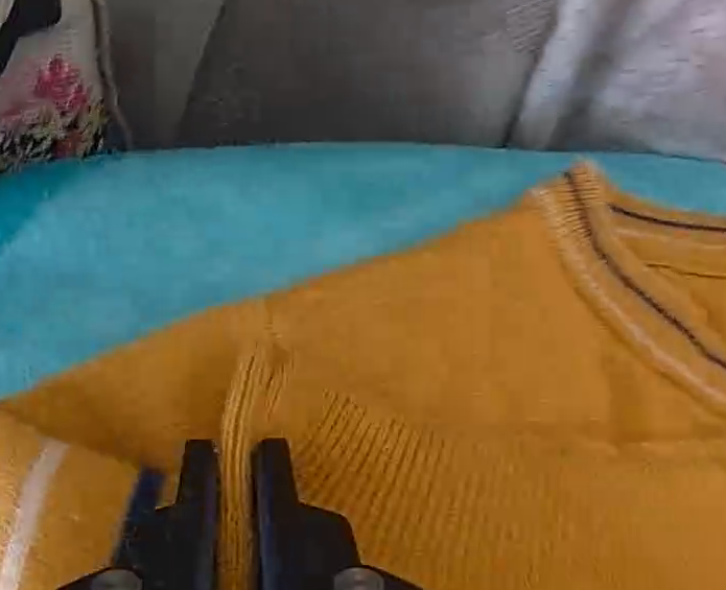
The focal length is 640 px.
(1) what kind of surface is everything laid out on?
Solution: it's a smooth-looking turquoise surface with a curved back edge.
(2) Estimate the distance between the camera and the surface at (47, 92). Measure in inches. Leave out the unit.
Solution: 6.0
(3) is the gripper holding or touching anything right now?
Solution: yes, a raised fold of the knit fabric is between its two black jaws.
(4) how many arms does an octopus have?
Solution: eight arms
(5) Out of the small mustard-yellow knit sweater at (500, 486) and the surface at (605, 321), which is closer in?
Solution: small mustard-yellow knit sweater at (500, 486)
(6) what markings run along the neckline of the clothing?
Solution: the neckline has a thin dark stripe and a pale stripe running along it.
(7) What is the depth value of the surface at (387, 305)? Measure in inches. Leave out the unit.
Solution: 6.1
